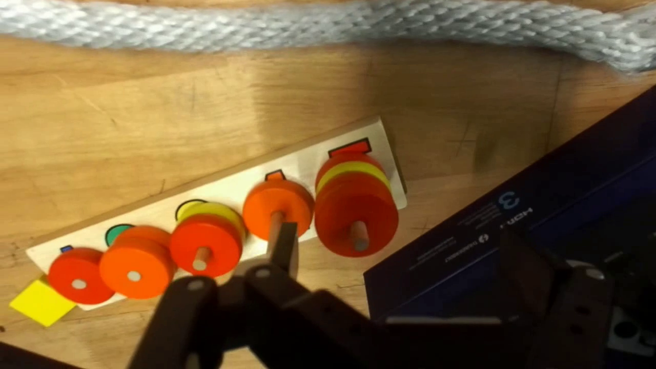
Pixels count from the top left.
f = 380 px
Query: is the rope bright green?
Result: no, it's greyish white
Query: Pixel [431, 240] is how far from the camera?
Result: 23.3 centimetres
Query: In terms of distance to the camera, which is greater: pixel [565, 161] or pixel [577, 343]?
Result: pixel [565, 161]
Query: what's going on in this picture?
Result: a dark gripper is over a wooden peg toy with red, orange, yellow and green pieces on a wooden table, with a thick grey-white rope along the top and a dark blue box at the right.
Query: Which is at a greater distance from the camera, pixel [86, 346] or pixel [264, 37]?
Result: pixel [86, 346]
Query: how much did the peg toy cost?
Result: can't tell from the photo
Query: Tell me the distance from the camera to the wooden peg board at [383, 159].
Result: 20.3 centimetres
